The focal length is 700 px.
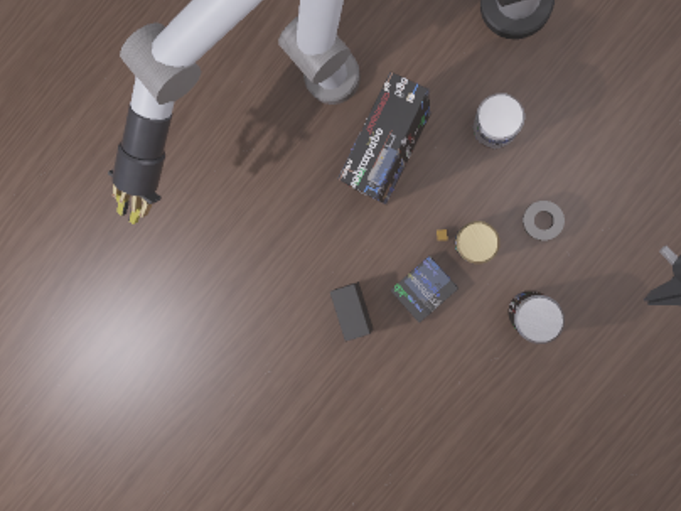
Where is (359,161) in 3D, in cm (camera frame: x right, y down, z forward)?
(2.7, -13.7, 100.7)

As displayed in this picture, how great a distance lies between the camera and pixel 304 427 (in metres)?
1.243

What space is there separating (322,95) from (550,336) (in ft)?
1.772

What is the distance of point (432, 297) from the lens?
3.873 feet

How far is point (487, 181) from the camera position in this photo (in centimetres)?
119.0

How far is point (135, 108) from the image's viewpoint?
943 millimetres

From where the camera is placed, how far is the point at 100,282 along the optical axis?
4.233 ft

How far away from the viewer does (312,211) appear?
1233 mm

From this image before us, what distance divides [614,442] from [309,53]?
0.791m

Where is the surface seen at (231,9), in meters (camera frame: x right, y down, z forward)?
(-0.128, -0.289, 0.803)

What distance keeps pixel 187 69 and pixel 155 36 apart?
0.060 metres

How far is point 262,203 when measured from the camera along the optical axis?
1.245 meters

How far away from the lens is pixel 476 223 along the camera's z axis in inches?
42.31

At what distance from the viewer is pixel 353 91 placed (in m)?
1.196

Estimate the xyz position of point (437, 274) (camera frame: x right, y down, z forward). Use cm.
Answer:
(16.1, 3.0, 117.9)
